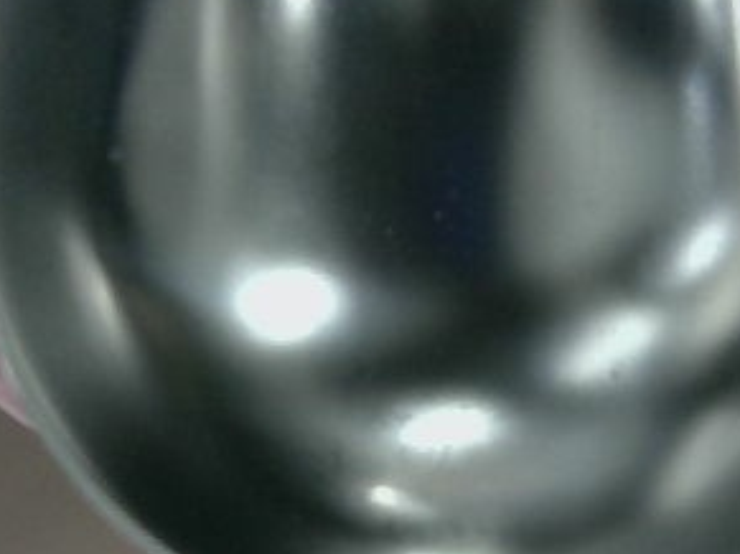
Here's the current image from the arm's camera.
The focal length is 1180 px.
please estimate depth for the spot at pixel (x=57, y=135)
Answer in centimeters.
The camera is 13.2 centimeters from the spot at pixel (x=57, y=135).
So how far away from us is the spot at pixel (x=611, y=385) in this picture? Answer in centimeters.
The camera is 13.0 centimeters from the spot at pixel (x=611, y=385).
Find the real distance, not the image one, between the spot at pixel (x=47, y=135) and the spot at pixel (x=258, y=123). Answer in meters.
That's roughly 0.025 meters.
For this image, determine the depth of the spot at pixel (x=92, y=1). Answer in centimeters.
I'd say 13.7 centimeters.
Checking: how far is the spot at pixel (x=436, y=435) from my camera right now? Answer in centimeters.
About 12.7 centimeters.
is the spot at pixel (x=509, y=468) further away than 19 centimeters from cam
No
